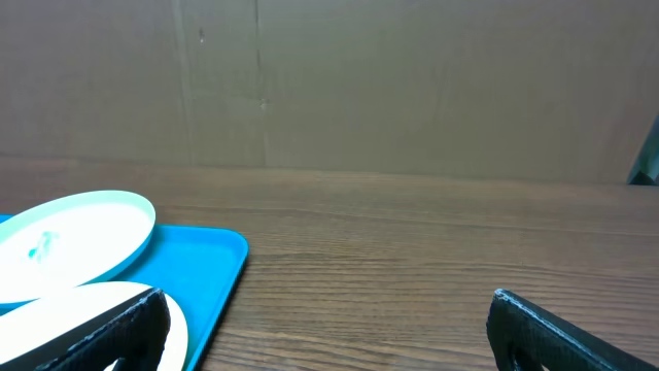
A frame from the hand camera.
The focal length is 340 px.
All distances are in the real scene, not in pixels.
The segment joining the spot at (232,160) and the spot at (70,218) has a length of 28.2 cm.
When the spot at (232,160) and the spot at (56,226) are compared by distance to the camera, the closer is the spot at (56,226).
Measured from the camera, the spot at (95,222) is 43.9 cm away.
